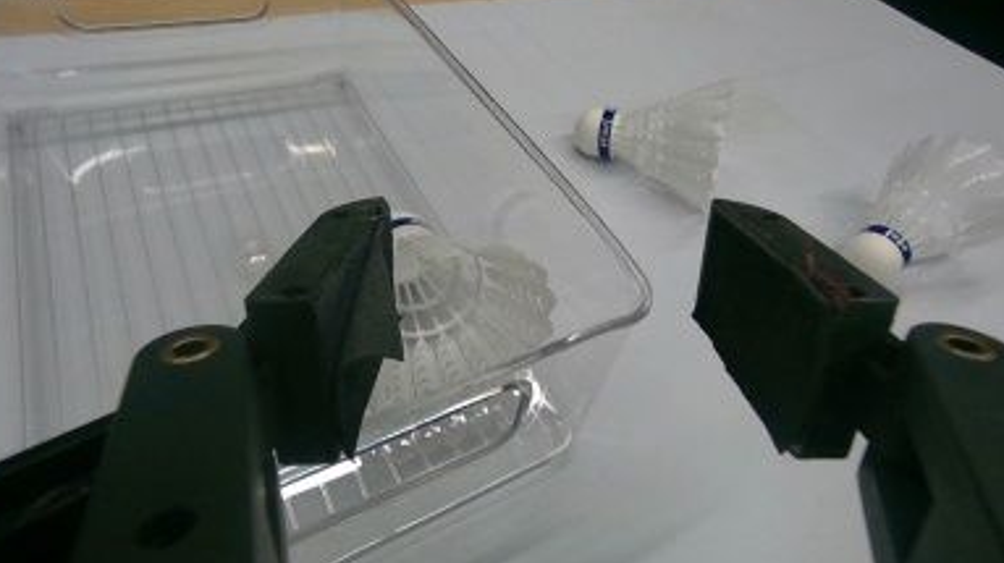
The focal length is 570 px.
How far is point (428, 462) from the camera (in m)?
0.180
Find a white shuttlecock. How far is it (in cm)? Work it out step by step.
Location: (950, 208)
Opposite edges: (904, 150), (945, 252)
Span in the image = sqrt((945 - 904)^2 + (252 - 150)^2) = 110 px
True span: about 5.4 cm
Depth = focal length * true span / span in the image = 570 * 5.4 / 110 = 28.0 cm
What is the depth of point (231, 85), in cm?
30.1
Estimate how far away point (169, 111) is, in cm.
27.8
